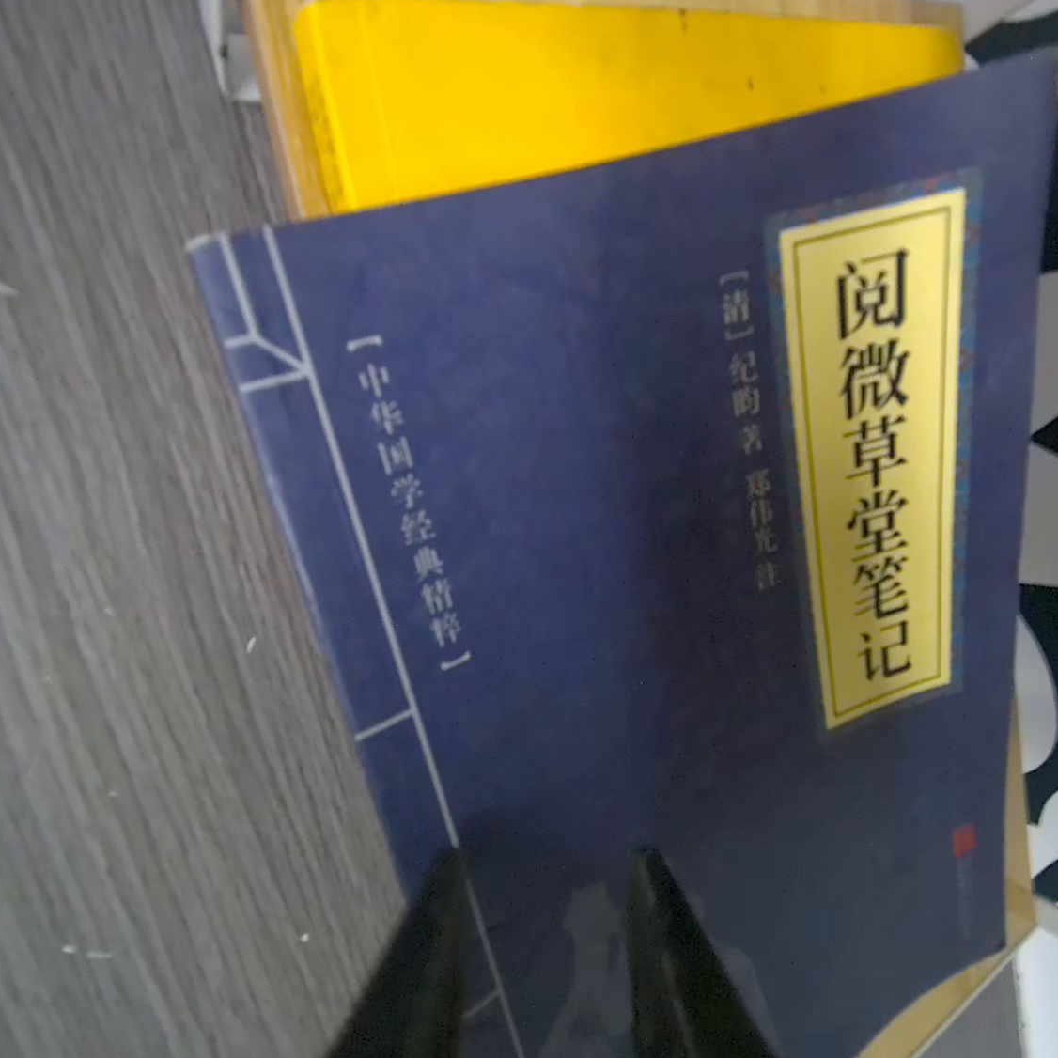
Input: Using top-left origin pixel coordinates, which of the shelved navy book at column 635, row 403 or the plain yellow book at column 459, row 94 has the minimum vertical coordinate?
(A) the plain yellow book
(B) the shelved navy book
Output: A
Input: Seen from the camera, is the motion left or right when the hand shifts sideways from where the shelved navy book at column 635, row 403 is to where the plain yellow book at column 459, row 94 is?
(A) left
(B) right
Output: A
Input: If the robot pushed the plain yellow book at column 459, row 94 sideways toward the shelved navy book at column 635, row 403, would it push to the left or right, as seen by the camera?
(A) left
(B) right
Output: B
